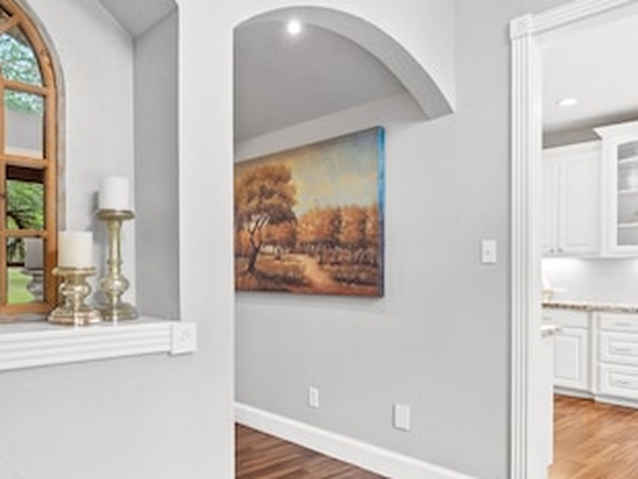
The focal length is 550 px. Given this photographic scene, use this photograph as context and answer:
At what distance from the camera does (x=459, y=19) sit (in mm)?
2754

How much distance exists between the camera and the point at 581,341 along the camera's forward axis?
4.90m

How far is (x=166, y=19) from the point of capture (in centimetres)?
166

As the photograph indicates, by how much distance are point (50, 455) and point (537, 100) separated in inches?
92.3

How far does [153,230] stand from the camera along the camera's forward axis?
166 centimetres

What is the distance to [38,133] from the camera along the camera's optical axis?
1.54 metres

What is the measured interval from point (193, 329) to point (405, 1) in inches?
67.6

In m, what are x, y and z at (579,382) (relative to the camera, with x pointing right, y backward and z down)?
(2.18, -4.91, 1.25)

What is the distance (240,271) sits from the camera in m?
3.97

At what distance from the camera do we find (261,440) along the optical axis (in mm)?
3501

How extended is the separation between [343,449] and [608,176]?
3503mm

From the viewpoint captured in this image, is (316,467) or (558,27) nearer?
(558,27)

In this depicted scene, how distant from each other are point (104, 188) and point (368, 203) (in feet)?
6.00

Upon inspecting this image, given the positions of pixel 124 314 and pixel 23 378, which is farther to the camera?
pixel 124 314

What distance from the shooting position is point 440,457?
276cm

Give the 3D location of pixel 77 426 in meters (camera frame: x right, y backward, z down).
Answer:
(-0.65, -1.36, 0.50)

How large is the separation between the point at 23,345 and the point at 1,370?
0.25 feet

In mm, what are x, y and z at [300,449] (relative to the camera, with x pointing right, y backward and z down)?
(-135, -3359, 1319)

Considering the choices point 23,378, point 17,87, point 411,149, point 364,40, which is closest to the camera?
point 23,378

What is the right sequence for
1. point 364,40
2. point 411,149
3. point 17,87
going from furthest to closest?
1. point 411,149
2. point 364,40
3. point 17,87

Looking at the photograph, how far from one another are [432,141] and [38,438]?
2.24 metres

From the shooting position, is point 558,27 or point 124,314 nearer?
point 124,314

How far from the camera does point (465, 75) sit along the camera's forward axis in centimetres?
271
